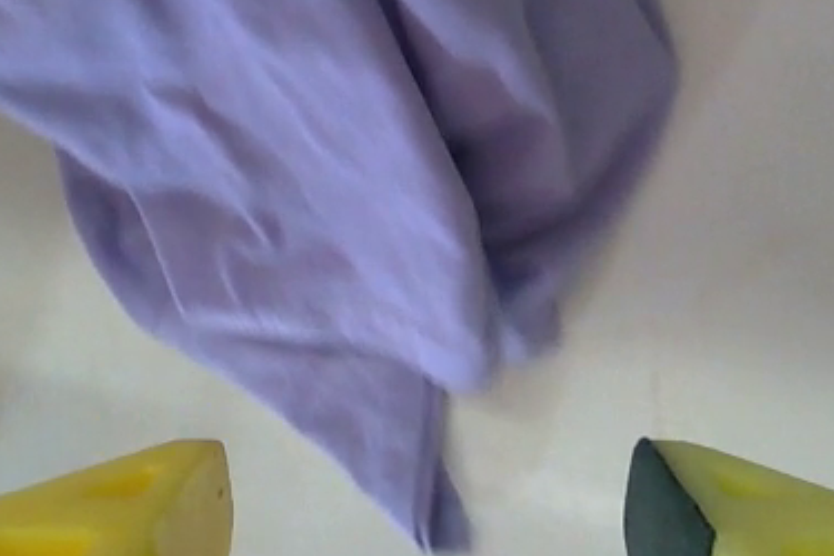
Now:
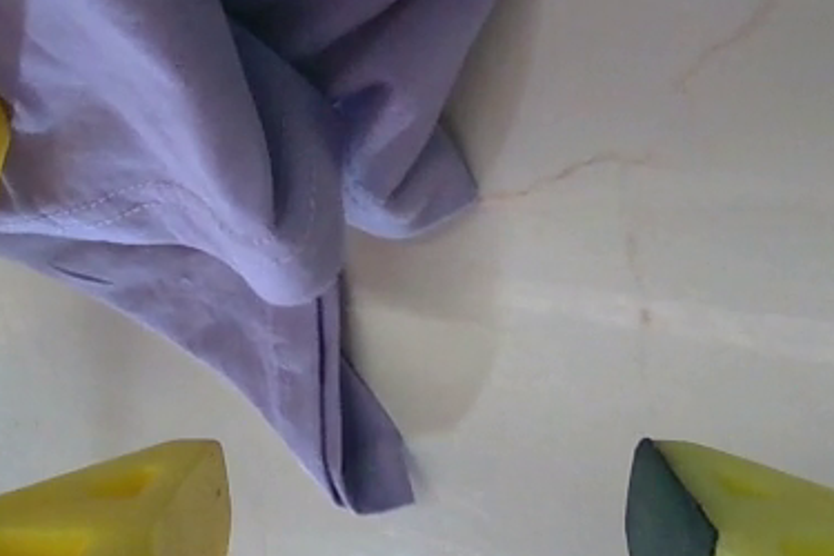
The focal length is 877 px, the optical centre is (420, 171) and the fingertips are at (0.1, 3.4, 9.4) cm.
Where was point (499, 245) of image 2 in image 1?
[570, 381]
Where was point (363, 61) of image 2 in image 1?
[525, 251]
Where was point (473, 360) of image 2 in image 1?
[532, 456]
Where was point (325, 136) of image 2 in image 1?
[496, 288]
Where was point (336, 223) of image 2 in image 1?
[499, 343]
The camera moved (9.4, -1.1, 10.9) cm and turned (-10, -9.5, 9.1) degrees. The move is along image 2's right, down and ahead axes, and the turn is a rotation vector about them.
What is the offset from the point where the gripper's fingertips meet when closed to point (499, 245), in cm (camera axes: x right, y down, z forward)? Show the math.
In image 1: (570, 381)
Lens distortion: small
Without the rotation = (570, 381) rotated by (10, 9.5, -9.1) degrees = (740, 192)
Disparity in x = 740 - 499 = 241 px
Pixels from centre = 740 - 420 = 320 px
Depth = (focal length * move right - pixels from centre * move ahead) / disparity = (877 * 9.4 - 320 * 10.9) / 241 = (8243.8 - 3488) / 241 = 4755.8 / 241 = 19.7 cm
Right of the camera = (x - centre x) * depth / focal length = (499 - 420) * 19.7 / 877 = 1.8 cm
Down from the camera = (y - centre y) * depth / focal length = (245 - 171) * 19.7 / 877 = 1.7 cm
From the fingertips = (right, down, depth) - fingertips = (1.8, 1.7, 19.7) - (0.1, 3.4, 9.4) = (1.7, -1.7, 10.3) cm
Between the fingers? no
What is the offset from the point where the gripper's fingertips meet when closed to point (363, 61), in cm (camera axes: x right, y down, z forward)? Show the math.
In image 1: (525, 251)
Lens distortion: small
Without the rotation = (525, 251) rotated by (10, 9.5, -9.1) degrees = (676, 68)
Disparity in x = 676 - 363 = 313 px
Pixels from centre = 676 - 420 = 256 px
Depth = (focal length * move right - pixels from centre * move ahead) / disparity = (877 * 9.4 - 256 * 10.9) / 313 = (8243.8 - 2790.4) / 313 = 5453.4 / 313 = 17.4 cm
Right of the camera = (x - centre x) * depth / focal length = (363 - 420) * 17.4 / 877 = -1.1 cm
Down from the camera = (y - centre y) * depth / focal length = (61 - 171) * 17.4 / 877 = -2.2 cm
From the fingertips = (right, down, depth) - fingertips = (-1.1, -2.2, 17.4) - (0.1, 3.4, 9.4) = (-1.2, -5.6, 8.0) cm
Between the fingers? no
